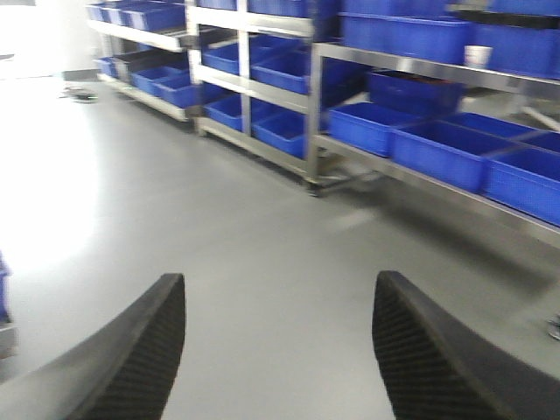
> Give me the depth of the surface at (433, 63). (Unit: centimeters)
170.4 cm
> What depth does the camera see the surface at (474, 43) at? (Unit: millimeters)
1712 mm
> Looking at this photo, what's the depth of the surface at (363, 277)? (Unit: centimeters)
190.1 cm
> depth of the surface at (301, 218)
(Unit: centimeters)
237.0 cm
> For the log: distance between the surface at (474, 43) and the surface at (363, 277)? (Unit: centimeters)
105.3 cm
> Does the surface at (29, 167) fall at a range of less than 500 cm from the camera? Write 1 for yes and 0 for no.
1
